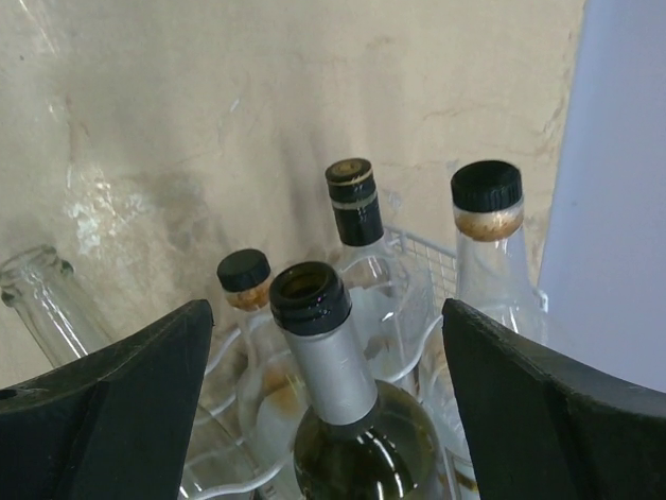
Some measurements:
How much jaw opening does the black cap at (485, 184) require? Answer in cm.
About 2.8 centimeters.

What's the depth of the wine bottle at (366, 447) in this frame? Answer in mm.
About 205 millimeters.

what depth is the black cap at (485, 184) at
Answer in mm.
About 187 millimeters.

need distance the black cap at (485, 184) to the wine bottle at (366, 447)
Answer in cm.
About 12.5 centimeters.

